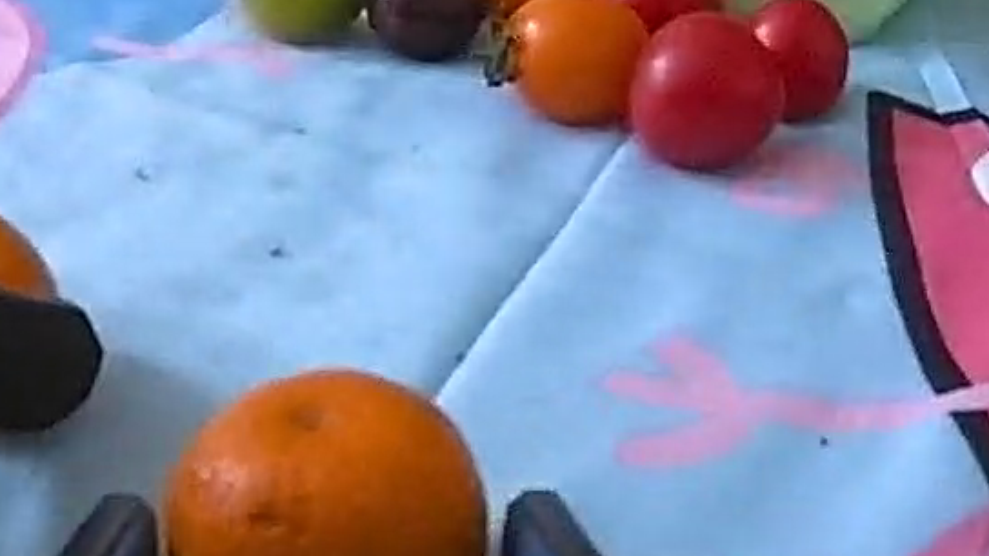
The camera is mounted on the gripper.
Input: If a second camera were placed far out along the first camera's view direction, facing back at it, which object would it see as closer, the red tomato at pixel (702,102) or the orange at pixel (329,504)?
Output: the red tomato
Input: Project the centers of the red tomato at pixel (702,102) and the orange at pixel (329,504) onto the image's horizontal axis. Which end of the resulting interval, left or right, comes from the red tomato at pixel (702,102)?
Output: right
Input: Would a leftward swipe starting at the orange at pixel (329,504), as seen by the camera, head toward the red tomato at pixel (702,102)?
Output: no
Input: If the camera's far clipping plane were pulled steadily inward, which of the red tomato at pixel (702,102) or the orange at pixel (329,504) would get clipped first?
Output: the red tomato
